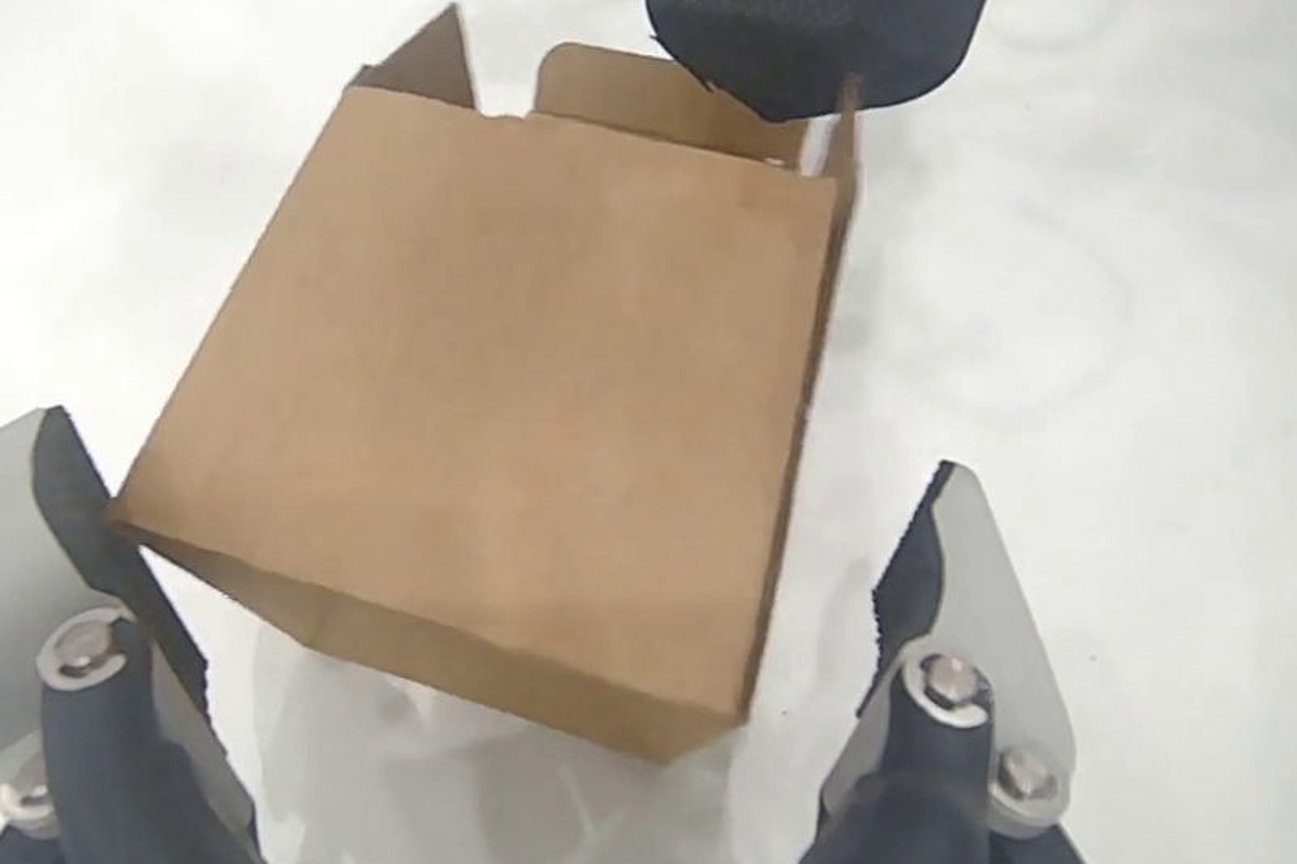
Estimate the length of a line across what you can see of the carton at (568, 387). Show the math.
Physical size ≈ 7.8 cm
Opposite edges: (223, 302), (799, 445)
Size in pixels = √((799 - 223)² + (445 - 302)²) = 593 px
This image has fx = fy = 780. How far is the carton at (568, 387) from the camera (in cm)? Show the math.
Distance from the camera = focal length · physical size / size in pixels = 780 · 7.8 / 593 = 10.3 cm
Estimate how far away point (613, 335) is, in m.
0.11
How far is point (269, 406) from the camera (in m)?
0.09
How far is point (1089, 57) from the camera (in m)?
0.24
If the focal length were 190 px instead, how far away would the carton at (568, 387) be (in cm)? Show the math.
Distance from the camera = focal length · physical size / size in pixels = 190 · 7.8 / 593 = 2.5 cm
